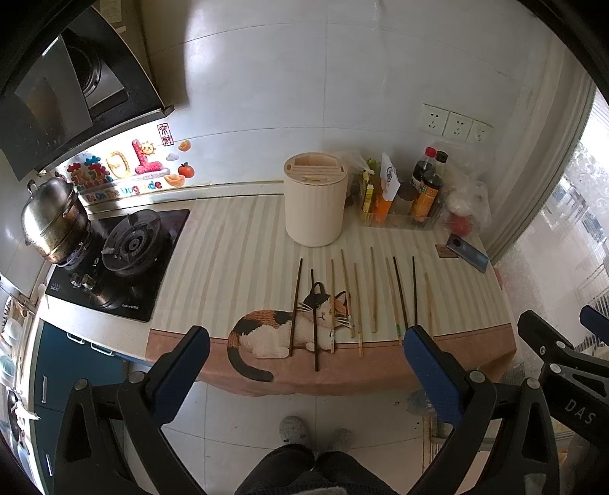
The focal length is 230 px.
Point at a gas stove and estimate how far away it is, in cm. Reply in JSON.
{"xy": [125, 258], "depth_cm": 53.9}
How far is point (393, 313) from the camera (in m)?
0.497
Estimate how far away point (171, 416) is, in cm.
6.6
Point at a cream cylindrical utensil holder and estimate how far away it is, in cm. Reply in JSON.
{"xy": [315, 201], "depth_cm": 47.5}
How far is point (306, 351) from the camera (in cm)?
45.1
